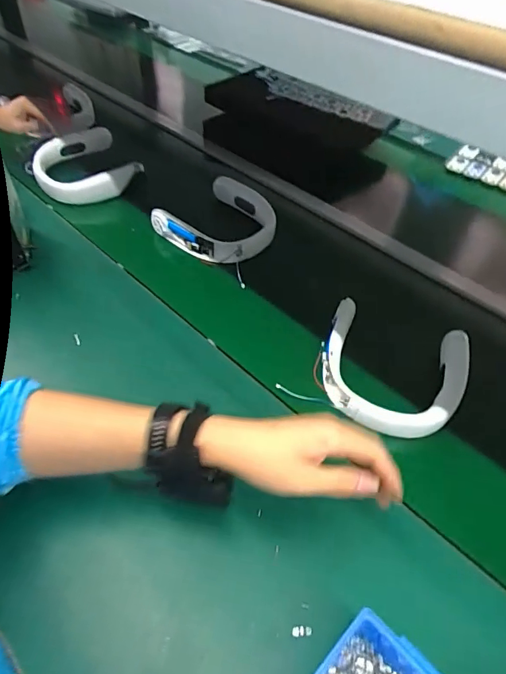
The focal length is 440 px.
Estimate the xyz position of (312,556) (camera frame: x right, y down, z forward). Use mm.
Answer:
(65, 240, 485)

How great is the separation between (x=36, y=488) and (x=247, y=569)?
25.8 centimetres

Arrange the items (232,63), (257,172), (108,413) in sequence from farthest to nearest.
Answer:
(232,63), (257,172), (108,413)

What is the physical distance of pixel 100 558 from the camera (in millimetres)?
484

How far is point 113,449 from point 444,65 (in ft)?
1.325

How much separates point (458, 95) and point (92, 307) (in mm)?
608

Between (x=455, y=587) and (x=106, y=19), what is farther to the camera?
(x=106, y=19)

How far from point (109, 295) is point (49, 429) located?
35.3cm

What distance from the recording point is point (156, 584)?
1.540 ft

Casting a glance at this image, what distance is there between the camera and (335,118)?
1.130 meters

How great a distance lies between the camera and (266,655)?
0.424 metres

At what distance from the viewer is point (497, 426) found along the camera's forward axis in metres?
1.300

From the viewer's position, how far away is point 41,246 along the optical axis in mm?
832

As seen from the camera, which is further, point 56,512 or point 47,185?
point 47,185

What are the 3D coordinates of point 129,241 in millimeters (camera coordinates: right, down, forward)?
(-254, -197, 917)

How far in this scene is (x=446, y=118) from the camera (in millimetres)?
282

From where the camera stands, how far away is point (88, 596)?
17.98 inches

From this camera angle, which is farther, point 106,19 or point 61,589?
point 106,19

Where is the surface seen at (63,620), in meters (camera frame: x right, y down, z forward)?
(-0.187, 0.281, 0.439)

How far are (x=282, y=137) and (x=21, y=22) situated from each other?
1882mm

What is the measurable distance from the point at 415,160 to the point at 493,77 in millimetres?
1056

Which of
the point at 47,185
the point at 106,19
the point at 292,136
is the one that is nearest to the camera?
the point at 47,185

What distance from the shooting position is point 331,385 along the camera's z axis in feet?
2.052
